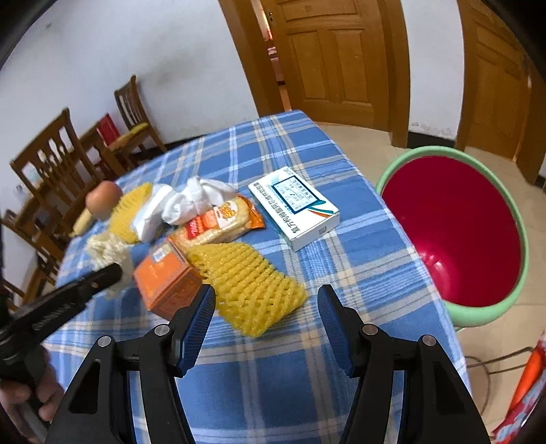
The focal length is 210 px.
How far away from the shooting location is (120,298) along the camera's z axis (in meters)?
0.19

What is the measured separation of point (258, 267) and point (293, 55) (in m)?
1.62

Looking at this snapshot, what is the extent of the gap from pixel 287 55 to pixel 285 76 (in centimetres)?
18.3

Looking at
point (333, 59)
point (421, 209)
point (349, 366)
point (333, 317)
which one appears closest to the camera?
point (349, 366)

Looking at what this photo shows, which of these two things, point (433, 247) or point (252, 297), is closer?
point (252, 297)

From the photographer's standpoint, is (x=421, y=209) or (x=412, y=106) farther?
(x=412, y=106)

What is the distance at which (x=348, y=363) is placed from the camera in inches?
2.48

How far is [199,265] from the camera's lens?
5.42 inches

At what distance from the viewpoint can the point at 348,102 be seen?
47.26 inches

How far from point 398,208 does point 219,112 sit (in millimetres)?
1477

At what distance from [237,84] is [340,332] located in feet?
4.85

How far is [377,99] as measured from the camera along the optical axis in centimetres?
106.0

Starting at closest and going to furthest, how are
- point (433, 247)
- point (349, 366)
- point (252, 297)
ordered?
point (349, 366) < point (252, 297) < point (433, 247)

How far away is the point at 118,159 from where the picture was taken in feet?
4.28

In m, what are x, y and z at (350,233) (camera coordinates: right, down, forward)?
(0.071, 0.000, 0.174)

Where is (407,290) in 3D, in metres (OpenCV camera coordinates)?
(0.104, 0.042, 0.128)

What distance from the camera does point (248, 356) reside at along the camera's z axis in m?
0.13

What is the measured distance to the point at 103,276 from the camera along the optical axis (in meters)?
0.14

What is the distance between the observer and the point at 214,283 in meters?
0.12

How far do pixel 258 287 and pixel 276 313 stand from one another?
0.02 meters

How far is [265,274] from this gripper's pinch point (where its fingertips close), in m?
0.02

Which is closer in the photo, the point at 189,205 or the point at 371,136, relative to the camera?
the point at 189,205

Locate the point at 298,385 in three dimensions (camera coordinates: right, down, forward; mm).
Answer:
(20, 99, 111)

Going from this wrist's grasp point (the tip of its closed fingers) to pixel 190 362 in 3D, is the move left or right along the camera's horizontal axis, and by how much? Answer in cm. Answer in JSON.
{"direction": "left", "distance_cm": 3.2}

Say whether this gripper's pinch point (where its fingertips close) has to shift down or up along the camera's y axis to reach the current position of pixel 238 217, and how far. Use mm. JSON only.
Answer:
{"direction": "up", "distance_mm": 52}

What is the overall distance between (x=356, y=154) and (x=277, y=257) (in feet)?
3.90

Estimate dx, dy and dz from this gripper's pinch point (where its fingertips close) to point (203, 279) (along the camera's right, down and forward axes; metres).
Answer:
(-0.045, -0.005, 0.009)
